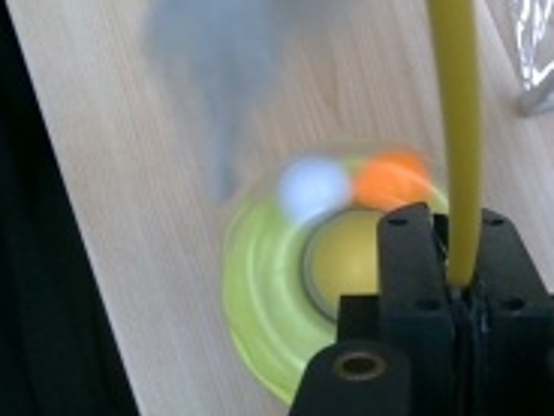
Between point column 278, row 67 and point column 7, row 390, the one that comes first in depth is point column 278, row 67.
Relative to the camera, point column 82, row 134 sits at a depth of 29.8 cm.
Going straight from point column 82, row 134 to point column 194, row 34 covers 6.5 cm.
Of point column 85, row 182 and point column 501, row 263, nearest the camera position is point column 501, row 263.
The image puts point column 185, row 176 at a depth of 29.7 cm.
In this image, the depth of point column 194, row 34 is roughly 30.0 cm.
